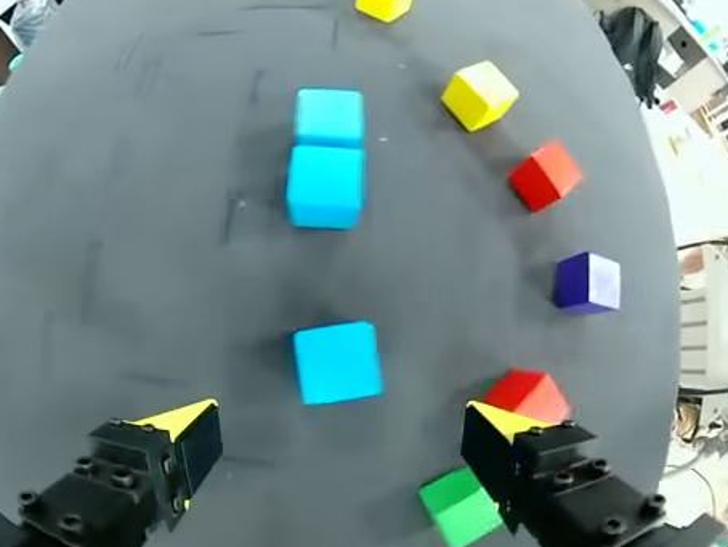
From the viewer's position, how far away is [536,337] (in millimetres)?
177

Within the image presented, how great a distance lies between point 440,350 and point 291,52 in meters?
0.208

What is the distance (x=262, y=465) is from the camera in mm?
142

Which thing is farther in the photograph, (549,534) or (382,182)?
(382,182)

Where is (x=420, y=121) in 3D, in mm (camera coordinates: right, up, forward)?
(36, 93, 191)

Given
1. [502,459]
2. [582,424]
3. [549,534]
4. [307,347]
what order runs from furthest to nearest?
[582,424] → [307,347] → [502,459] → [549,534]

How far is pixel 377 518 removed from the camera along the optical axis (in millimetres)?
145

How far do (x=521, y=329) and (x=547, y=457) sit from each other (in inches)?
4.85

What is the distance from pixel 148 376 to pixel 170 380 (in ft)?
0.044

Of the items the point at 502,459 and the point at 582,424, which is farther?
the point at 582,424

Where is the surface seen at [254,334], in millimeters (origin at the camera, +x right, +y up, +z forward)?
(-52, -29, 154)

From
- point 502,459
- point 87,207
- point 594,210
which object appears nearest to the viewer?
point 502,459

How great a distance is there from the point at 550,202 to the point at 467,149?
0.060m

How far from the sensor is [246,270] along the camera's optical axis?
15.9 cm

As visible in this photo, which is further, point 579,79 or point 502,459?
point 579,79

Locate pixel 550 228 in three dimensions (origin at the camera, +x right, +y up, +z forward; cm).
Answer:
(12.1, 2.9, 19.3)

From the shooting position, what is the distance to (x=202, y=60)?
0.583 ft

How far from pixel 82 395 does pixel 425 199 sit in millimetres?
224

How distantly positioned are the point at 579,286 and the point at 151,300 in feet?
0.764

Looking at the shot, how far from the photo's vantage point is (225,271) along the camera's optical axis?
0.514ft

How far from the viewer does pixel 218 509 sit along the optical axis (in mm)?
132

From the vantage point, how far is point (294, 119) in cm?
17.8

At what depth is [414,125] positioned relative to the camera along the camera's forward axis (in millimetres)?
189
